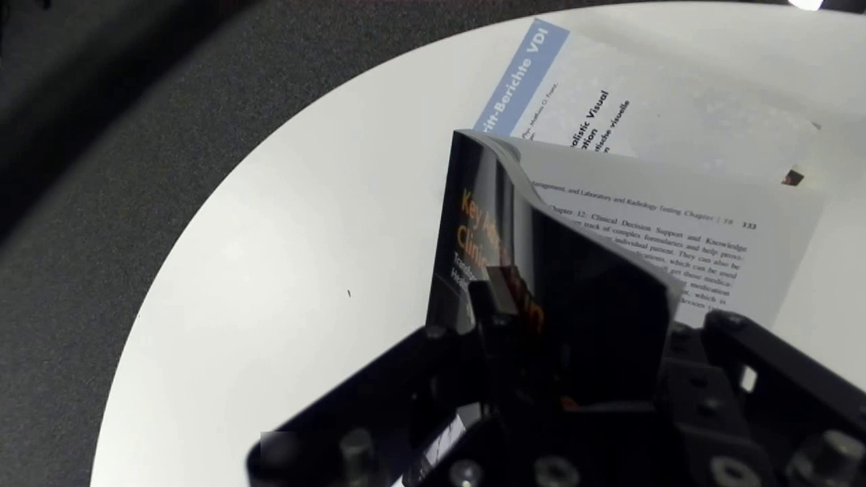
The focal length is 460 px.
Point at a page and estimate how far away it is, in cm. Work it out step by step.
Location: (584, 97)
Opposite edges: (504, 73), (790, 169)
Apparent span = sqrt((790 - 504)^2 + (169 - 73)^2) = 302 px
Physical span: about 21.0 cm
Depth = focal length * physical span / apparent span = 460 * 21.0 / 302 = 32.0 cm
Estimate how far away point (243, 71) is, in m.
1.75
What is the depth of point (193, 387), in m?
0.58
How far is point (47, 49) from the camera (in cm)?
243.9
